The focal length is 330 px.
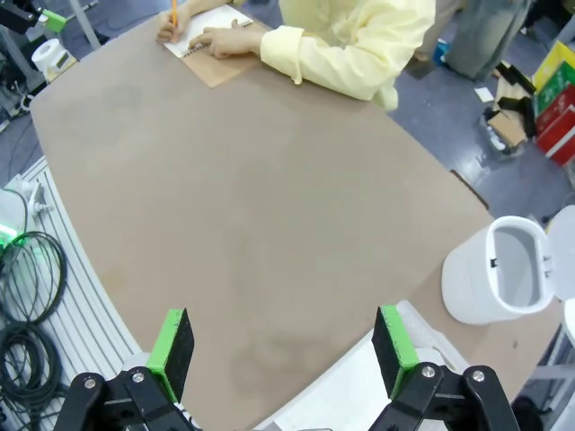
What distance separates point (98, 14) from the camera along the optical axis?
211.1 centimetres

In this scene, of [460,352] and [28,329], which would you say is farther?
[28,329]

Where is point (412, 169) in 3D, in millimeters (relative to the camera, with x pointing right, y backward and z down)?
(222, -552, -99)

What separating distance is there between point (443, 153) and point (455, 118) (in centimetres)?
30.2

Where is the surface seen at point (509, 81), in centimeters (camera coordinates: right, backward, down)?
(164.1, -186.0, -106.5)

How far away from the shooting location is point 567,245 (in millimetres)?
315

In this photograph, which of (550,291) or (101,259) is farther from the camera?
(101,259)

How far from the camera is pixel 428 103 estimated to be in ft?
5.74

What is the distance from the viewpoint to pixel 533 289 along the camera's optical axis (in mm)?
381

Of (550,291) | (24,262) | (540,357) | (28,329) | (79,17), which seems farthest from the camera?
(79,17)

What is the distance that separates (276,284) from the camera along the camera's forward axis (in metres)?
0.48

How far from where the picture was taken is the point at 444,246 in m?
0.50

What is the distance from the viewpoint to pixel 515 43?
6.963 feet

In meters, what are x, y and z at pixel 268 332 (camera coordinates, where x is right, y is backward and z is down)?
(-0.030, -0.450, 0.155)

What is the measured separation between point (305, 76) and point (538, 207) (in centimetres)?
173.9

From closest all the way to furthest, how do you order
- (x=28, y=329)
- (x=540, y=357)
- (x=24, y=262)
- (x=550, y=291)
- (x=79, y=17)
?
1. (x=550, y=291)
2. (x=540, y=357)
3. (x=28, y=329)
4. (x=24, y=262)
5. (x=79, y=17)

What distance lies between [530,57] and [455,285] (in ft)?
9.87

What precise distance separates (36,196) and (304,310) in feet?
2.36

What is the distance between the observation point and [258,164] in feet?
1.80

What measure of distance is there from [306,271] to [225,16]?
66.7cm

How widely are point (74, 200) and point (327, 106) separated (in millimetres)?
518

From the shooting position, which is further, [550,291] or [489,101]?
[489,101]

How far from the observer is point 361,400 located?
414mm
